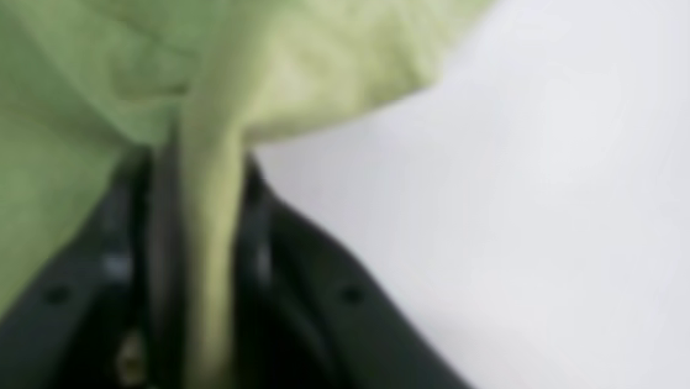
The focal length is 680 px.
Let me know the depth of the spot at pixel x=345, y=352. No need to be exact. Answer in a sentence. From where the picture was taken, the spot at pixel x=345, y=352 is about 7 cm away.
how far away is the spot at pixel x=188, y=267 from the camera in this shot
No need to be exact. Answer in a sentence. The distance between the camera and the spot at pixel x=188, y=267 comes out to 9 cm.
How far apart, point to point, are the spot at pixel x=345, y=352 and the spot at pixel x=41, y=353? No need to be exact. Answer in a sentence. A straight line from the spot at pixel x=345, y=352 to the spot at pixel x=41, y=353 would be 3 cm long.
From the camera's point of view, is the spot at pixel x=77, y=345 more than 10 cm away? No.
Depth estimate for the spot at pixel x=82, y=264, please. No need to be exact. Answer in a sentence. The camera sees the spot at pixel x=82, y=264 at a depth of 8 cm.
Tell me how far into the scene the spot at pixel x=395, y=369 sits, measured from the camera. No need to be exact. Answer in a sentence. From the viewpoint of this photo, the spot at pixel x=395, y=369 is 7 cm away.
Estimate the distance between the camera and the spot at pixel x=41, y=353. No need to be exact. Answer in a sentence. The camera sees the spot at pixel x=41, y=353 at a depth of 7 cm.
